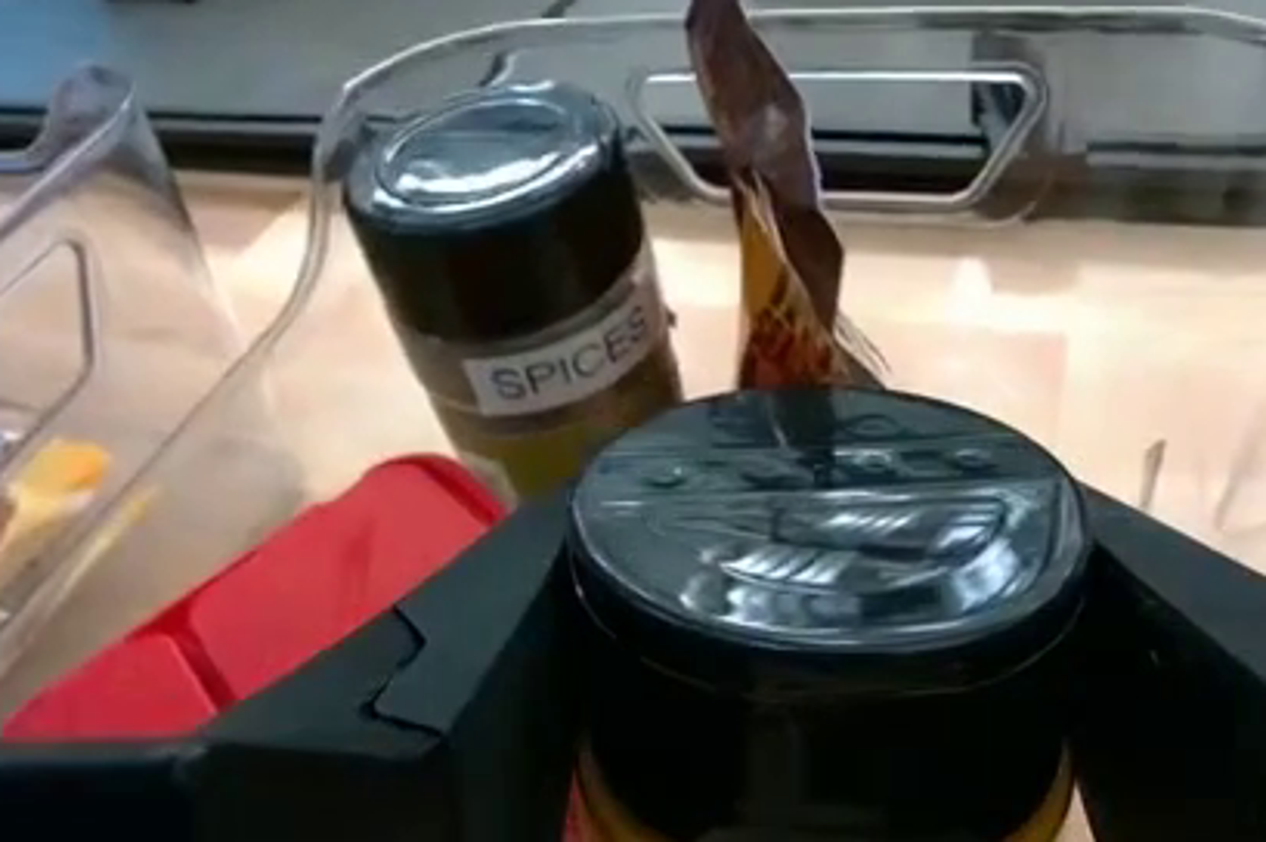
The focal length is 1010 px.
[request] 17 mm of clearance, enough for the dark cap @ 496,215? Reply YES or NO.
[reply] NO
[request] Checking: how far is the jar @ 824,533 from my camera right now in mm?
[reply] Its depth is about 82 mm.
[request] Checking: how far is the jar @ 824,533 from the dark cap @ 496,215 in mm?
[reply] The distance is about 82 mm.
